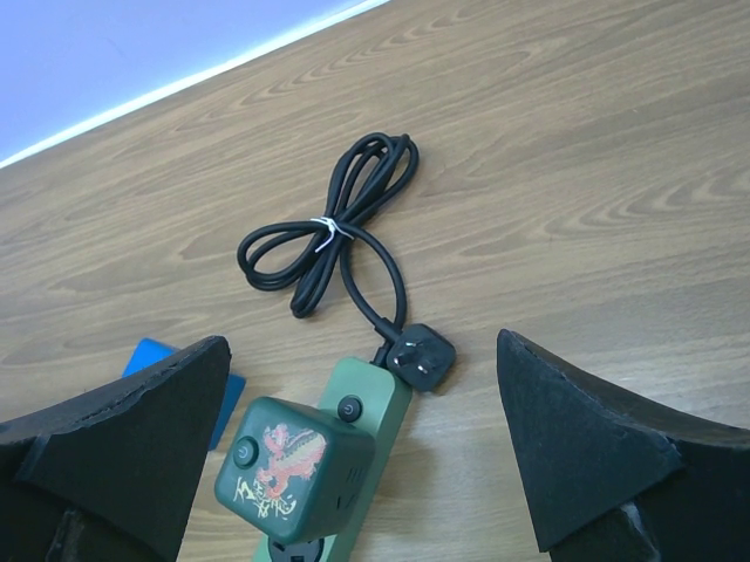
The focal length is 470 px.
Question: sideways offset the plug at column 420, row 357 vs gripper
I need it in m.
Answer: Right: 0.031 meters

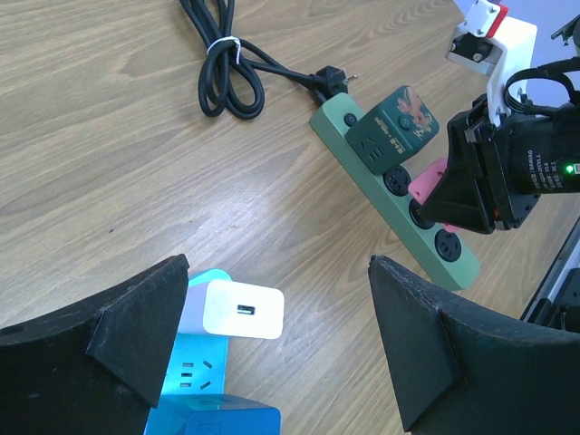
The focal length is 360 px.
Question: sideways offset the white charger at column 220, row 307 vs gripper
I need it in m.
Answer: Left: 0.035 meters

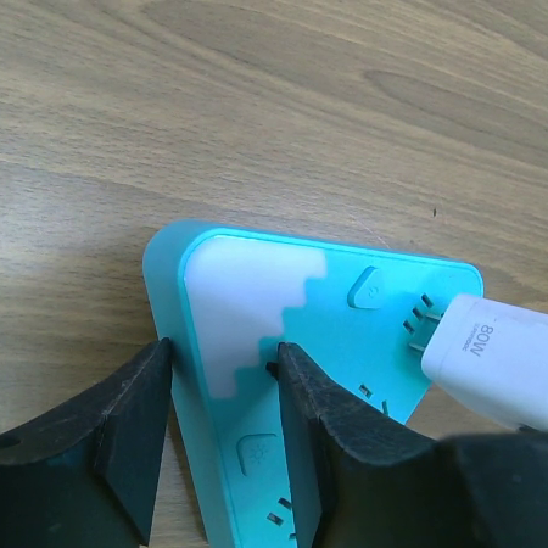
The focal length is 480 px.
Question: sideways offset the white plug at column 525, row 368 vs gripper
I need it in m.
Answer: Right: 0.085 meters

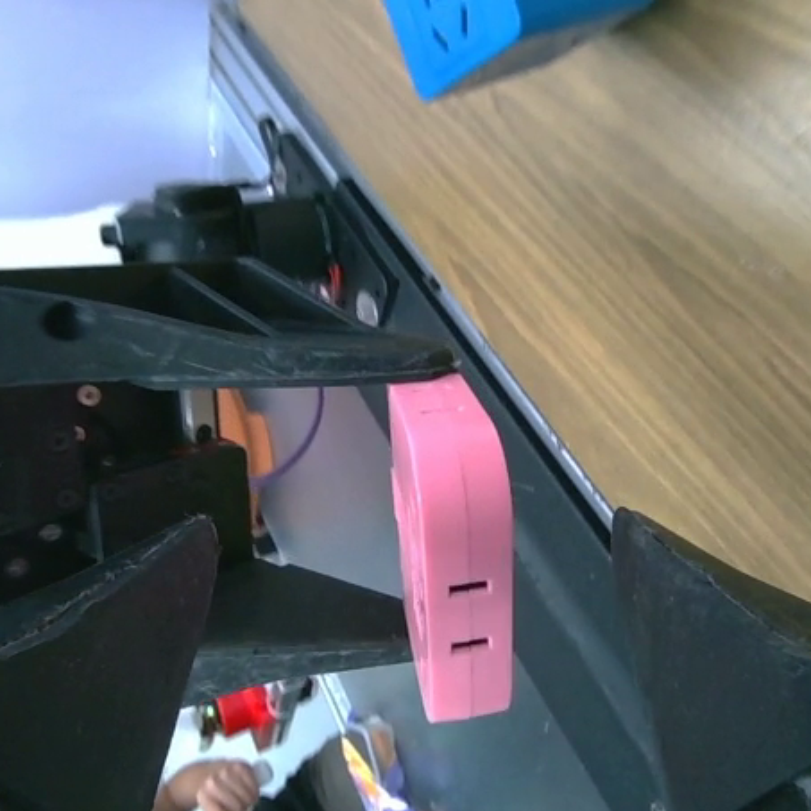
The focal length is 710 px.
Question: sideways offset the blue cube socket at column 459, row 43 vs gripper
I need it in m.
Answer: Right: 0.013 meters

